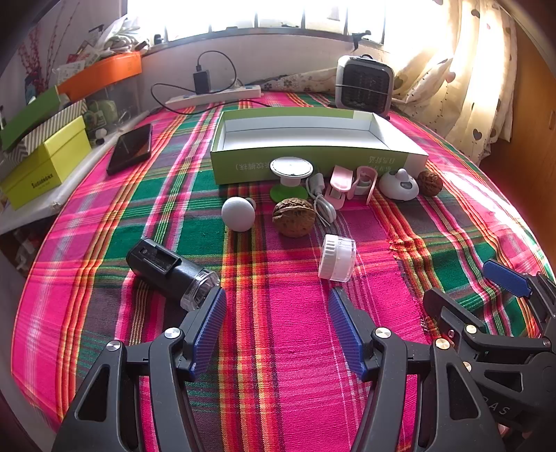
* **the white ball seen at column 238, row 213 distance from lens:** 5.7 inches.
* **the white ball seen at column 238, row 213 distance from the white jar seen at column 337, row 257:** 2.9 inches.
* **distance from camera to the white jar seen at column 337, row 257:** 4.5 inches.
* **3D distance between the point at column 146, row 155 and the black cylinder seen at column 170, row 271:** 8.8 inches.
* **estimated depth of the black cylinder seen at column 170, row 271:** 4.4 inches.
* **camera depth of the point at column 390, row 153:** 7.4 inches.
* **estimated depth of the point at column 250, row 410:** 3.1 inches.
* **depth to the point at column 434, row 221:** 6.7 inches.
